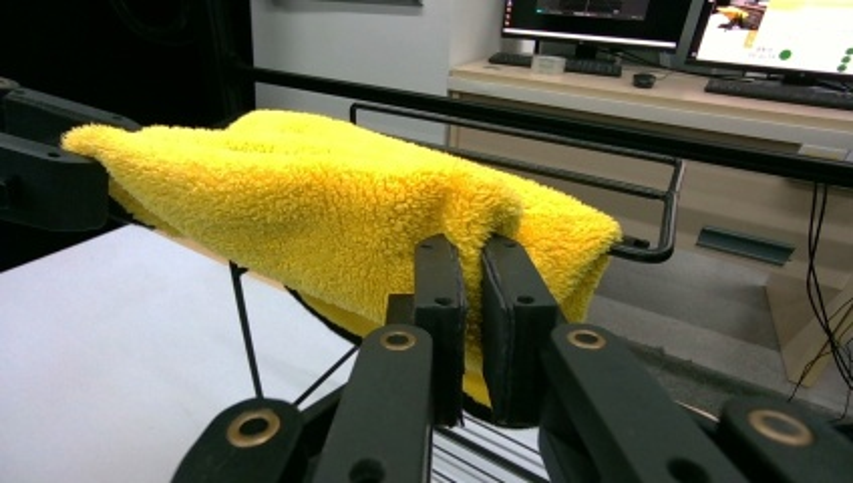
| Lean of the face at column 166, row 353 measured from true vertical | 90 deg |
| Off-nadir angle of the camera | 60 deg |
